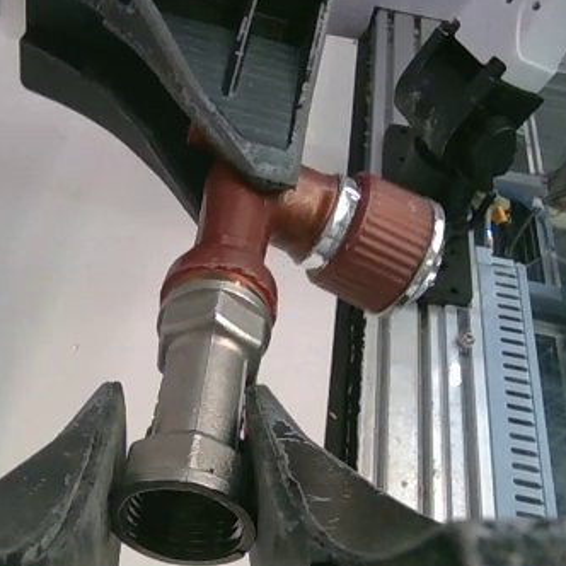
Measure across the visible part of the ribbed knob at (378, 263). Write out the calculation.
Physical size ≈ 3.6 cm
Opposite edges: (358, 305), (413, 194)
Size in the image = √((413 - 358)² + (305 - 194)²) = 124 px
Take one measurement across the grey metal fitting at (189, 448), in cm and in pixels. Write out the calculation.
Physical size ≈ 5.7 cm
Opposite edges: (180, 563), (203, 279)
Size in the image = √((203 - 180)² + (563 - 279)²) = 285 px
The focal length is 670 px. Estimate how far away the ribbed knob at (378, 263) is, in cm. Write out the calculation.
Depth = focal length × physical size / size in the image = 670 × 3.6 / 124 = 19.5 cm
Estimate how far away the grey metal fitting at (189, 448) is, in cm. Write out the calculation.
Depth = focal length × physical size / size in the image = 670 × 5.7 / 285 = 13.4 cm
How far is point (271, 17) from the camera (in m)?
0.211
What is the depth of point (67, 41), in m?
0.234
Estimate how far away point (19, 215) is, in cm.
52.9
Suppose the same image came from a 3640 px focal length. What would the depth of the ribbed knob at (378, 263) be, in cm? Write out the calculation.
Depth = focal length × physical size / size in the image = 3640 × 3.6 / 124 = 105.7 cm
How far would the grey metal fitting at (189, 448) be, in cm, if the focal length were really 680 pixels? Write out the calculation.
Depth = focal length × physical size / size in the image = 680 × 5.7 / 285 = 13.6 cm
